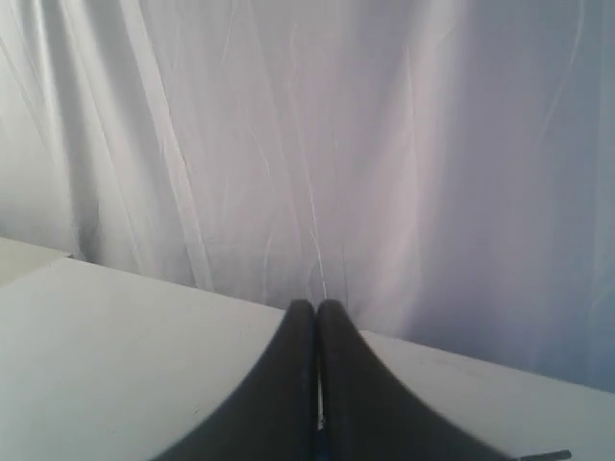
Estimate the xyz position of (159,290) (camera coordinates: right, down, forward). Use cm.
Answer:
(-32.4, 17.9, 105.2)

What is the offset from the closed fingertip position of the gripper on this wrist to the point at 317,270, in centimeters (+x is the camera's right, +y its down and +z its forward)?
(2.1, 8.9, 83.3)

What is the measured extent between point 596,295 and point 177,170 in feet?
2.78

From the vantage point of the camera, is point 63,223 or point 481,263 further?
point 63,223

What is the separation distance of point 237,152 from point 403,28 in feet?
1.35

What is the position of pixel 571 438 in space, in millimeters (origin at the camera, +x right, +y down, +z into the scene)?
(333, 288, 600)

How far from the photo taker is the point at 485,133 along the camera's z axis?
70.1cm

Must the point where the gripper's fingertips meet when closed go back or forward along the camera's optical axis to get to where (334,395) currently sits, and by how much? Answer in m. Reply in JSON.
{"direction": "back", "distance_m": 0.043}

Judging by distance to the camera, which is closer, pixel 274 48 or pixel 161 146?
pixel 274 48

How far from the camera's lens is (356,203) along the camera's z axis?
85.4cm

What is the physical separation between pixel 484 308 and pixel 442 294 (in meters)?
0.07

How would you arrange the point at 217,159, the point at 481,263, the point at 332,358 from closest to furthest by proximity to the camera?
the point at 332,358, the point at 481,263, the point at 217,159

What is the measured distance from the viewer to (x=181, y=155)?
3.497 feet

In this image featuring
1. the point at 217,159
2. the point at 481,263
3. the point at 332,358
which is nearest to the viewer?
the point at 332,358

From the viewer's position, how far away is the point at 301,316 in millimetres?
105

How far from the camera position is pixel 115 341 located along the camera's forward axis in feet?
2.90

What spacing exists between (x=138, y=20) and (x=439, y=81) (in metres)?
0.66

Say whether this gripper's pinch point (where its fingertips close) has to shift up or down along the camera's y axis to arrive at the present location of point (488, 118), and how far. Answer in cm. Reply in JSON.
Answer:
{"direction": "up", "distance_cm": 16.6}

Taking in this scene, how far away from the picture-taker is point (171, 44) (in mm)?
975

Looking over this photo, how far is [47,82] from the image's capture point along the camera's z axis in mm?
1264

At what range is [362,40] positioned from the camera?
75.5 cm

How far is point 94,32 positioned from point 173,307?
0.65m

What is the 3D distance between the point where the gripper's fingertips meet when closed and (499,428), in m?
0.62

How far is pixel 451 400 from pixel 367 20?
22.83 inches

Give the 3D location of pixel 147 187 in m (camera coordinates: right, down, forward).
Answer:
(-0.393, -0.054, 1.174)

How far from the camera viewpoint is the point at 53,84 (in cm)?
125.4

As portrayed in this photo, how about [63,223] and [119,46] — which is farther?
[63,223]
